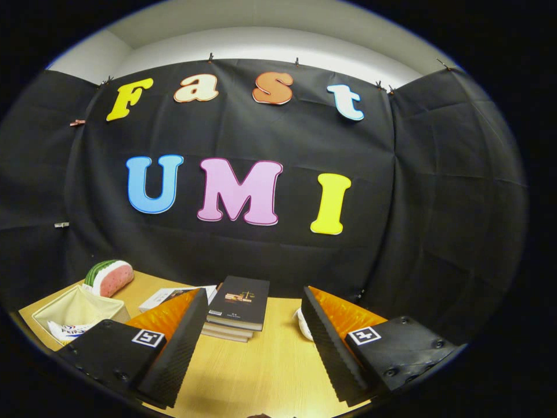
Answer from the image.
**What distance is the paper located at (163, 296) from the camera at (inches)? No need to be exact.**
Roughly 21 inches.

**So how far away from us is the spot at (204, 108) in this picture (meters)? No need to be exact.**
Roughly 0.77 meters.

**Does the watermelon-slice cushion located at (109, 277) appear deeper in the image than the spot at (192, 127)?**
No.

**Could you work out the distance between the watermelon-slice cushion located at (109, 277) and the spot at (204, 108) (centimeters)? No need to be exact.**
Roughly 98 centimeters.

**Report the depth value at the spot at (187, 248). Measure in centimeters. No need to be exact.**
Roughly 83 centimeters.

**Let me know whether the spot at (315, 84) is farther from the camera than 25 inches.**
Yes.

